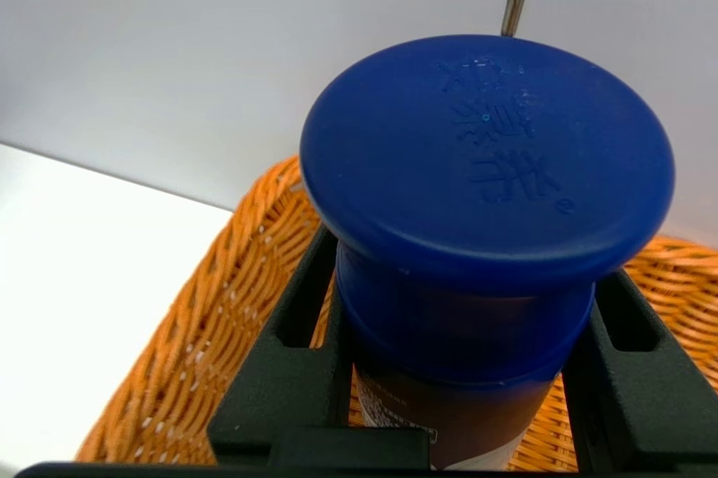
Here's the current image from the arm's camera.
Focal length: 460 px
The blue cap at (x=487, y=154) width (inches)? 2.0 inches.
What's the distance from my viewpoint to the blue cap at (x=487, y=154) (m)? 0.062 meters.
